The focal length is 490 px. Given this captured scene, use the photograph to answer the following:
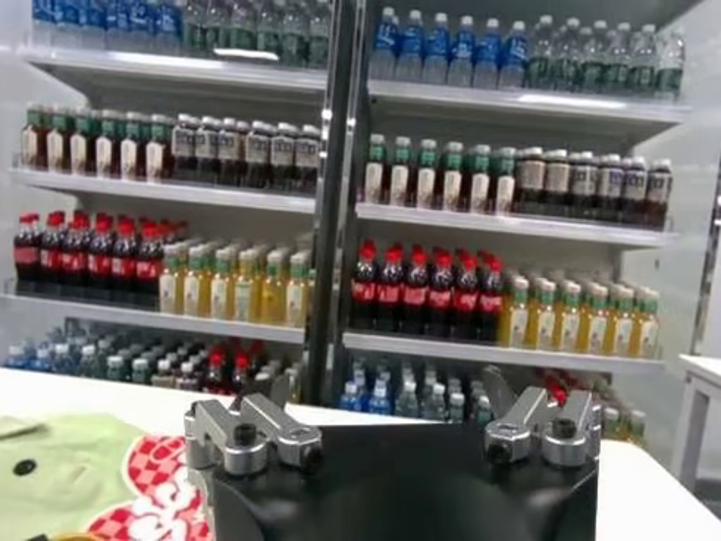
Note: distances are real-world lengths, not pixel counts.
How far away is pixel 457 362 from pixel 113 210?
50.17 inches

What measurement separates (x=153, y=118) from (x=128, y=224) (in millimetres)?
317

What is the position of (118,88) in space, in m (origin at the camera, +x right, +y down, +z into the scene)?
(-0.816, -0.610, 1.667)

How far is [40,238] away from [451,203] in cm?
117.1

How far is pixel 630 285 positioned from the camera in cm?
136.6

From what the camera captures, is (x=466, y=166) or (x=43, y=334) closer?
(x=466, y=166)

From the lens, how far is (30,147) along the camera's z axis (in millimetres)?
1425

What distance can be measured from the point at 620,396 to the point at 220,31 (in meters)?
1.582

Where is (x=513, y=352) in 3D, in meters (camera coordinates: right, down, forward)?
(0.411, 0.219, 1.293)

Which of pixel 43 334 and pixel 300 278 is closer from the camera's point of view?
pixel 300 278

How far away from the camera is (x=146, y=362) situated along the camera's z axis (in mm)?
1419

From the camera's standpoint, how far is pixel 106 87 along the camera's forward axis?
1.660 m

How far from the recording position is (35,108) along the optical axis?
1.410 meters

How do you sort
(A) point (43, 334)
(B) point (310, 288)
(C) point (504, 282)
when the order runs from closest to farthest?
(B) point (310, 288) < (C) point (504, 282) < (A) point (43, 334)

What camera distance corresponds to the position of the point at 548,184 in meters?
1.337

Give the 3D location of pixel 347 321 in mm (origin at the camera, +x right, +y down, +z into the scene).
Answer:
(-35, 141, 1358)

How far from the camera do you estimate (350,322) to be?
1.362m

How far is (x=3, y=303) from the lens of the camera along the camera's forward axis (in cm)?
141.1

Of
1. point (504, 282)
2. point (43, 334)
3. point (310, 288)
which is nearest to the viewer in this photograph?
point (310, 288)

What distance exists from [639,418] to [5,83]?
6.594ft

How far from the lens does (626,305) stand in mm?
1303

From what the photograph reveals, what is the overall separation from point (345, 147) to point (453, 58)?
44.1 centimetres
